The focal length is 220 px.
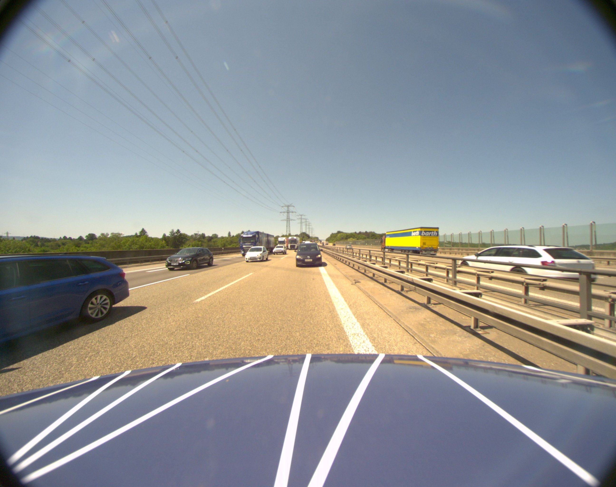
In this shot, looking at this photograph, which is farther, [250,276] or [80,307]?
[250,276]

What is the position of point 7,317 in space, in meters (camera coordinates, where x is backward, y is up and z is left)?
(-3.20, -1.05, 4.46)

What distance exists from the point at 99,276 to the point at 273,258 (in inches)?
804

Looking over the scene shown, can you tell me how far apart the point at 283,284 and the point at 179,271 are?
986cm

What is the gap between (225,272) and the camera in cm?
1364

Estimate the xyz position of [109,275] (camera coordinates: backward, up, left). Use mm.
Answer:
(-5099, -689, 4703)

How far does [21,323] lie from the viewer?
3.35 metres

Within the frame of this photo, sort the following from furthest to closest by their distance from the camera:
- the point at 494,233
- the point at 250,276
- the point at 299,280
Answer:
1. the point at 494,233
2. the point at 250,276
3. the point at 299,280

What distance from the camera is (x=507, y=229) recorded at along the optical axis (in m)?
26.3

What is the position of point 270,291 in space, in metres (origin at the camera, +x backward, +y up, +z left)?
(-7.59, -1.61, 1.35)

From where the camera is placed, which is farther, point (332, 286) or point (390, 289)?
point (332, 286)

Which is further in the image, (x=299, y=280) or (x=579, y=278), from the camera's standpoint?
(x=299, y=280)

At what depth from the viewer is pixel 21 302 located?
11.0 ft

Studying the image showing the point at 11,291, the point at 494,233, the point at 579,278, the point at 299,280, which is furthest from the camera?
the point at 494,233

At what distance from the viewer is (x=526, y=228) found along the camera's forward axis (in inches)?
954

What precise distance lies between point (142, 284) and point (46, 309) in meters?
6.86

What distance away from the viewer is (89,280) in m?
4.56

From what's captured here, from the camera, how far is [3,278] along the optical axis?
335 centimetres

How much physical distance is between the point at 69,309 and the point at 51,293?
0.44 metres

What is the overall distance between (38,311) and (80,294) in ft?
2.21

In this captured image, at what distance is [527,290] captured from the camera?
453 centimetres

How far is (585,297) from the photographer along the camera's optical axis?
13.0 ft

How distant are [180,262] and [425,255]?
28.6 meters
